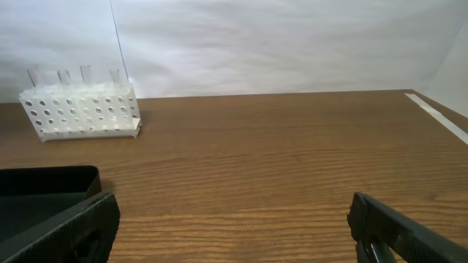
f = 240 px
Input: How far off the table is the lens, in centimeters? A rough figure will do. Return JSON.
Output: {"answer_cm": 25}
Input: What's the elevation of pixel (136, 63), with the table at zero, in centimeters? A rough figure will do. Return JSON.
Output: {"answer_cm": 9}
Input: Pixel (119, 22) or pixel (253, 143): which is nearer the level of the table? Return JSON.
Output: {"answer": "pixel (253, 143)"}
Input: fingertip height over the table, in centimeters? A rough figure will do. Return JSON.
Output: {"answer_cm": 17}
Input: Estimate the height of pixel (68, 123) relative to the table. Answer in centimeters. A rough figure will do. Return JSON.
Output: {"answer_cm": 4}
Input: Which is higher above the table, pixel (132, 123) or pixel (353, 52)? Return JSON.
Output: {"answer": "pixel (353, 52)"}
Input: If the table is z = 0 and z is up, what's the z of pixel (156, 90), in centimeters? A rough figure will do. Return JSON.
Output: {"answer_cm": 2}
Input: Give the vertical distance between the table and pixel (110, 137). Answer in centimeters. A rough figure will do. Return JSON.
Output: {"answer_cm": 0}
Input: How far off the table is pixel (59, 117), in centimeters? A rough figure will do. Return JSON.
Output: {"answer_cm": 5}
